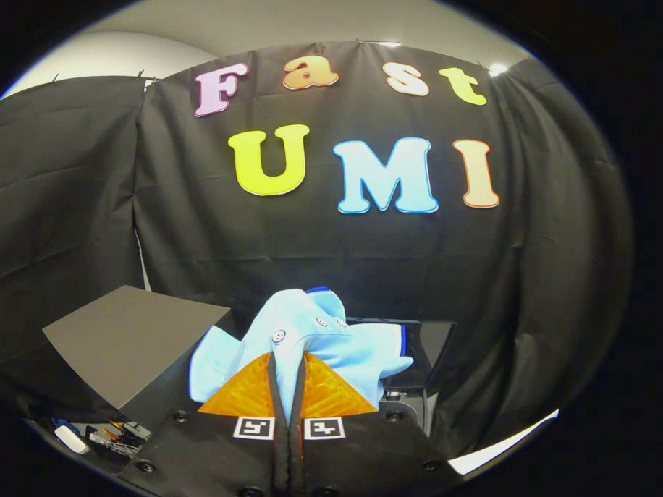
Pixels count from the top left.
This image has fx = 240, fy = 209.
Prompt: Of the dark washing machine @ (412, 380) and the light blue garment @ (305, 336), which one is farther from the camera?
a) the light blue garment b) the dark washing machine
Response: b) the dark washing machine

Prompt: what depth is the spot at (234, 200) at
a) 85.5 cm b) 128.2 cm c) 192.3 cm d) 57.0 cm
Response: a) 85.5 cm

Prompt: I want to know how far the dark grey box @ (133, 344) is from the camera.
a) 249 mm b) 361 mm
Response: a) 249 mm

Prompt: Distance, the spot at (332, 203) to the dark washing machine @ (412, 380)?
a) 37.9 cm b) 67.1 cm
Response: b) 67.1 cm

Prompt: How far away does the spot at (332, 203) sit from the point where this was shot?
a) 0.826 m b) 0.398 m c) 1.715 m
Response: a) 0.826 m

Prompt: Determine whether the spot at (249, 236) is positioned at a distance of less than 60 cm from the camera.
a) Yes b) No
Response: b) No

